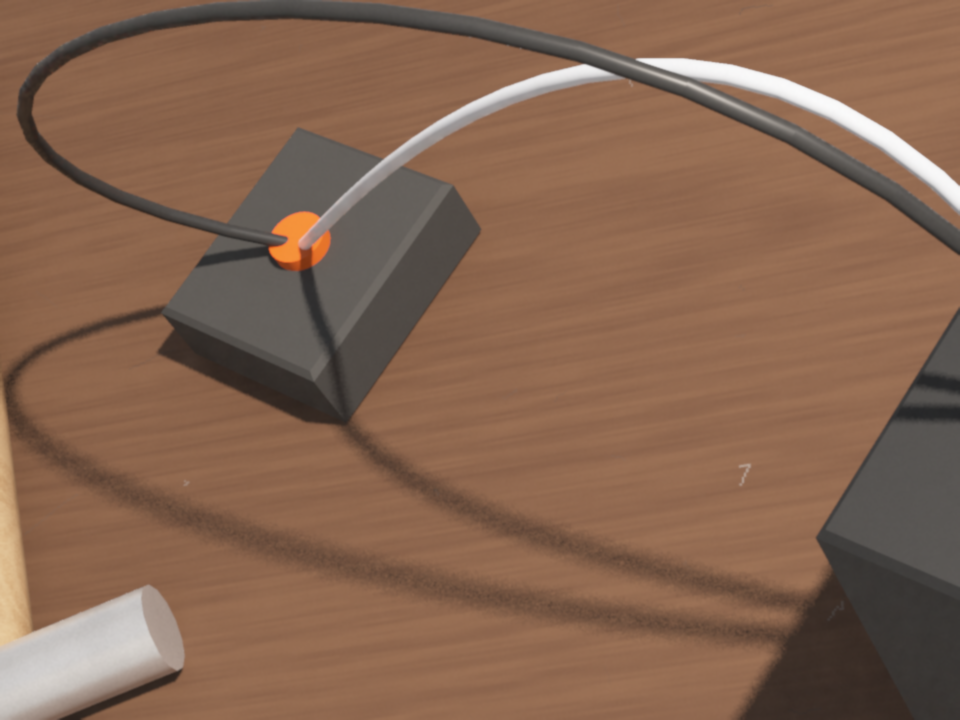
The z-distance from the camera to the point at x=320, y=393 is 0.750m.
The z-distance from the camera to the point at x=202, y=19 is 0.533m.
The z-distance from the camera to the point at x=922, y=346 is 0.704m.
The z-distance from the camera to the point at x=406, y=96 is 0.829m.
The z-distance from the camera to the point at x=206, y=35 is 0.881m.
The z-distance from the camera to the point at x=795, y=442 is 0.702m.
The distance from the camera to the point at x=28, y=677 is 0.726m.
